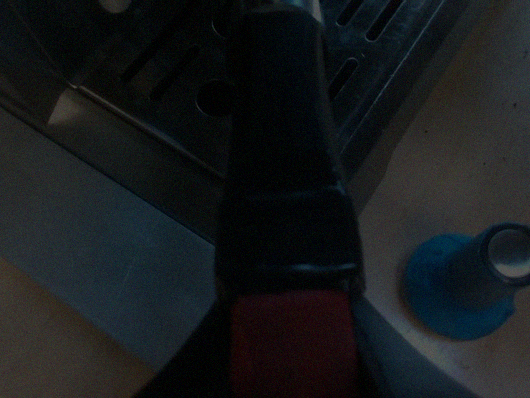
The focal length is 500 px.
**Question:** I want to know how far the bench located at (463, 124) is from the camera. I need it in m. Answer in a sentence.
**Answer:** The bench located at (463, 124) sits 0.277 metres from the camera.

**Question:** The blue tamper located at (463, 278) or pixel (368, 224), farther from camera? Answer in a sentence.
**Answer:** Of the blue tamper located at (463, 278) and pixel (368, 224), the more distant from the viewpoint is pixel (368, 224).

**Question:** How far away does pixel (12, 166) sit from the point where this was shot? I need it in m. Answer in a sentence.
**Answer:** By my estimate, pixel (12, 166) is 0.215 metres from the camera.

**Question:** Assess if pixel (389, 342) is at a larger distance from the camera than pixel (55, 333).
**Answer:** no

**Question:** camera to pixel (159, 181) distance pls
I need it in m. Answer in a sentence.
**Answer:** Pixel (159, 181) has a depth from the camera of 0.207 metres.

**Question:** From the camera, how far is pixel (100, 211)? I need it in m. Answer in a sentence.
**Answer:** The distance between the lens and pixel (100, 211) is 0.207 metres.

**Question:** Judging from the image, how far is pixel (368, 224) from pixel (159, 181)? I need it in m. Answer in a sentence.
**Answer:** A string stretched from pixel (368, 224) to pixel (159, 181) would measure 0.110 metres.

